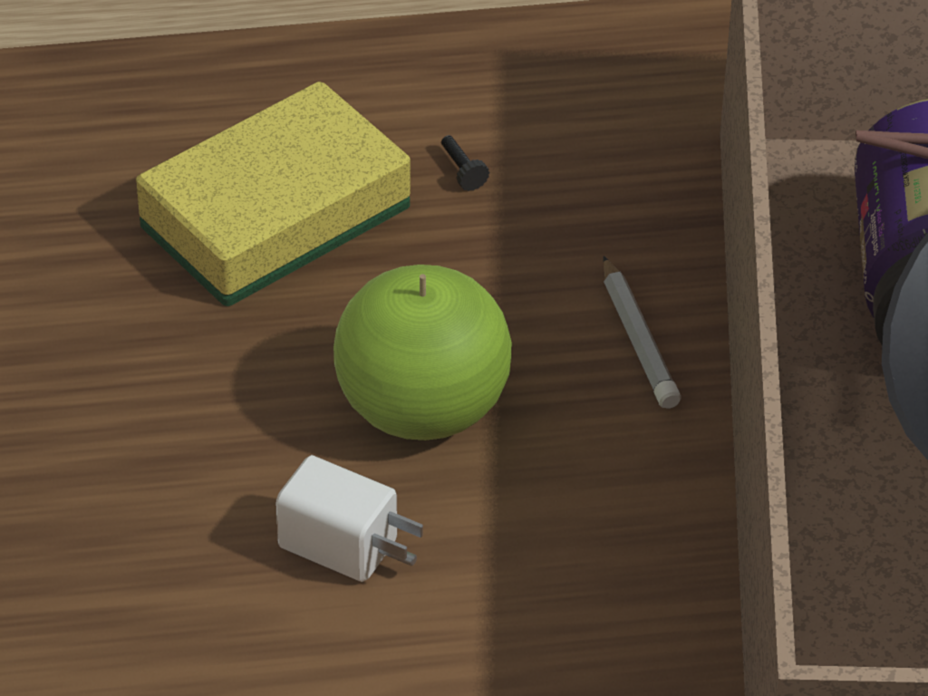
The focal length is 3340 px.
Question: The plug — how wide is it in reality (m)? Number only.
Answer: 0.04

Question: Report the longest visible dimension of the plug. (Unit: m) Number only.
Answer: 0.05

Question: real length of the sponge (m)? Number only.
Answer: 0.11

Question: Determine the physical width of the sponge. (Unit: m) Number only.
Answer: 0.07

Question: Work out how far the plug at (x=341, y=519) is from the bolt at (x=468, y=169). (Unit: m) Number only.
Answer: 0.22

